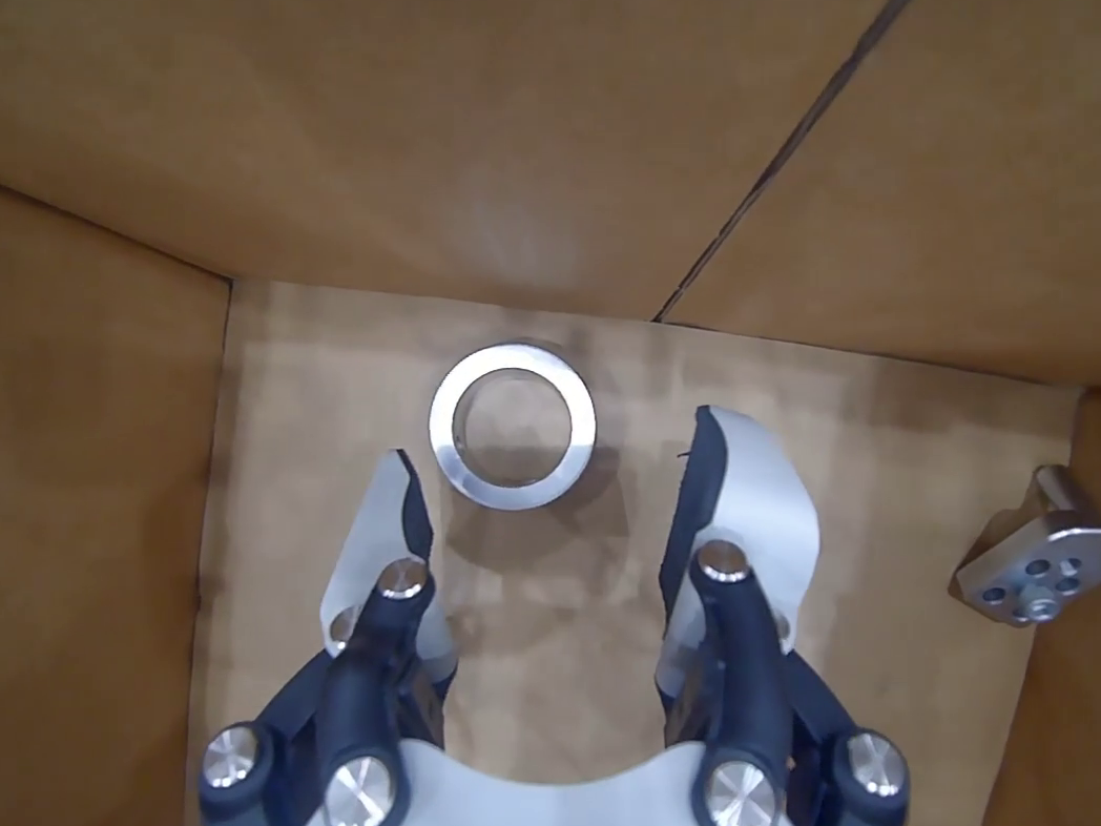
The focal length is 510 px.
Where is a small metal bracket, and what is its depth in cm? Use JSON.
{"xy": [1020, 577], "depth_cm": 14.0}
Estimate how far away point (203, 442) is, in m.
0.161
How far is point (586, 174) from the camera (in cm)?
7.2
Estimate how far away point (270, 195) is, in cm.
9.2
